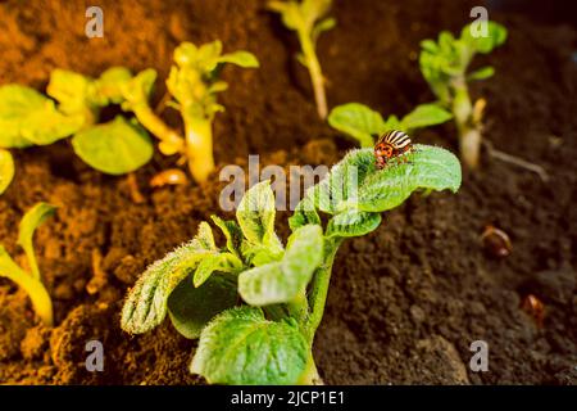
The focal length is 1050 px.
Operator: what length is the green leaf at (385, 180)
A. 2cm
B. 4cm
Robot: B
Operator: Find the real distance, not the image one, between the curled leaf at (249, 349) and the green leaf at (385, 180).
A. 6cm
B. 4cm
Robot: A
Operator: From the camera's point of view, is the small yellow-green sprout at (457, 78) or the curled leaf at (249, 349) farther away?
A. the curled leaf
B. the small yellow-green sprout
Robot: B
